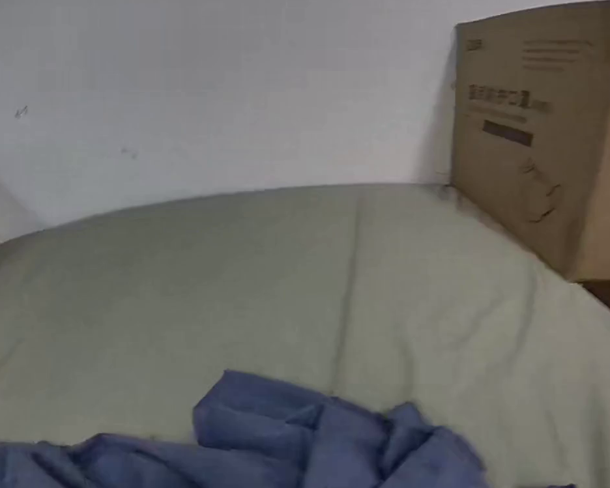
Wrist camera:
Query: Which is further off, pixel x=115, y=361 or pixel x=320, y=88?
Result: Pixel x=320, y=88.
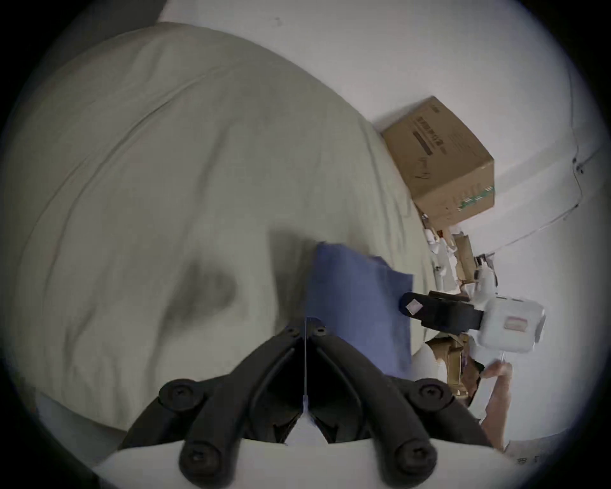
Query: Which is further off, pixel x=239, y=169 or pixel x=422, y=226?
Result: Pixel x=422, y=226.
